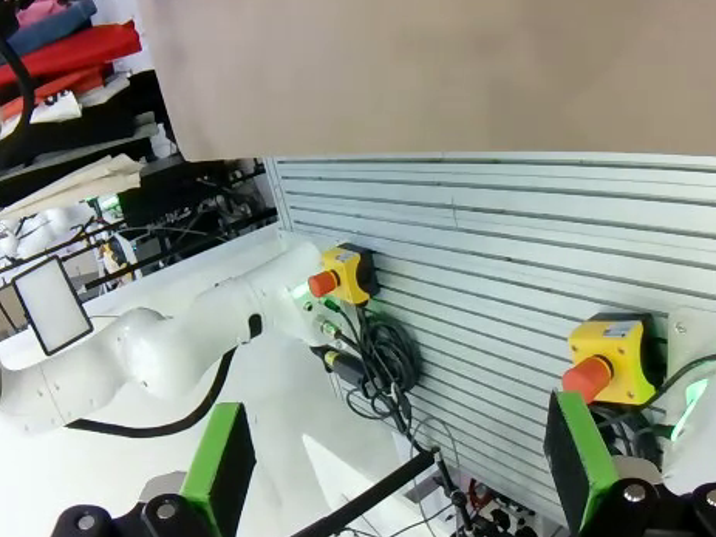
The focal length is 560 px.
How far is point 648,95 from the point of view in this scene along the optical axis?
0.969ft

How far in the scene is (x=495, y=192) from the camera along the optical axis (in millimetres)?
628

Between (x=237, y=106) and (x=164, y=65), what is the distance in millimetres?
302

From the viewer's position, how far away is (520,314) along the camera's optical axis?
67.9cm

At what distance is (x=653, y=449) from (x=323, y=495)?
1.02 metres

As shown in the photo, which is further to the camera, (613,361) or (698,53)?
(613,361)

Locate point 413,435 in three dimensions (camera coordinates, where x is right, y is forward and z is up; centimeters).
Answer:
(10.3, 103.2, -31.7)

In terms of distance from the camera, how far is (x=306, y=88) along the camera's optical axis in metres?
0.60

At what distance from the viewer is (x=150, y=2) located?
0.90 meters

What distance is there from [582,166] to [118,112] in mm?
1800

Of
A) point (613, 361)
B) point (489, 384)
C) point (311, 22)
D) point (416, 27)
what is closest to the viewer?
point (416, 27)

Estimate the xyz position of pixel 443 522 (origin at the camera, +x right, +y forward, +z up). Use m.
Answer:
(0.148, 0.934, -0.457)

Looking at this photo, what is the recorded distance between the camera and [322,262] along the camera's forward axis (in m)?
0.93

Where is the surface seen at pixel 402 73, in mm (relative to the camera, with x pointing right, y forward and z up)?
(38, 467, 169)

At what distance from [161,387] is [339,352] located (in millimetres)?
385

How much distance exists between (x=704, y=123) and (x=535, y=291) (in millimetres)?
382

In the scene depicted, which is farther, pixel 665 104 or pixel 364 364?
pixel 364 364

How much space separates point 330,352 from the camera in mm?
1138

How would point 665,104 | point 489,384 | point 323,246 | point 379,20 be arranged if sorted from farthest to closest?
point 323,246 → point 489,384 → point 379,20 → point 665,104

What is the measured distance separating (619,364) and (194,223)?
11.844 ft

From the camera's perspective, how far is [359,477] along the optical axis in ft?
3.63

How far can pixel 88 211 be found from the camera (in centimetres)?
301.7

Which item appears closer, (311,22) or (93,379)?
(311,22)
